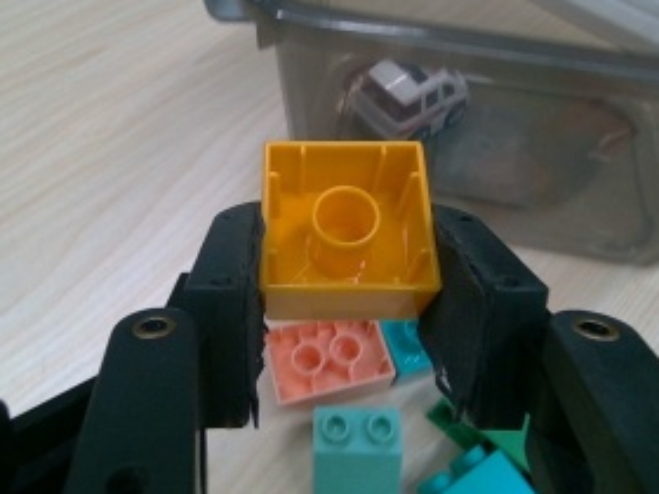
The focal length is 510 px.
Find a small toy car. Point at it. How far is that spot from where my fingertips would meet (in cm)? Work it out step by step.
Where the fingertips would meet: at (341, 255), depth ≈ 11.4 cm
Small toy car: at (408, 97), depth ≈ 18.0 cm
Forward = object depth - fingertip depth = 18.0 - 11.4 = 6.6 cm
Right of the fingertips ≈ 2.9 cm
Down from the fingertips ≈ -5.1 cm
Straight-line distance = √(forward² + right² + down²) = √(6.6² + 2.9² + (-5.1)²) = 8.8 cm
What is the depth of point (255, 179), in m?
0.280
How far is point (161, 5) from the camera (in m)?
0.364
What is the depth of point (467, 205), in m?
0.236
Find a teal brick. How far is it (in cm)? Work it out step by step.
Pixel: (356, 431)
Edge pixels: (314, 455), (401, 455)
Size in the image = 401 - 314 = 87 px
Actual size ≈ 3.1 cm
Depth = focal length × actual size / size in the image = 510 × 3.1 / 87 = 18.2 cm
